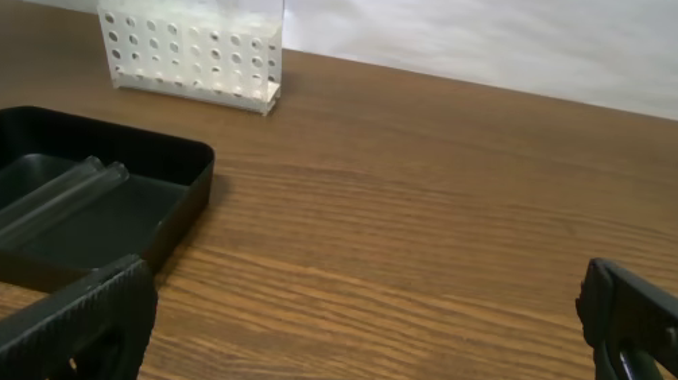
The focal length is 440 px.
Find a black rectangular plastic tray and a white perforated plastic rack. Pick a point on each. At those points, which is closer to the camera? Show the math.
Black rectangular plastic tray: at (4, 155), depth ≈ 35.1 cm
White perforated plastic rack: at (189, 51), depth ≈ 46.5 cm
Depths: 35.1 < 46.5
Closer: black rectangular plastic tray
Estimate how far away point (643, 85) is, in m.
0.60
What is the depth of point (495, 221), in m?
0.39
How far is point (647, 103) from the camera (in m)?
0.61
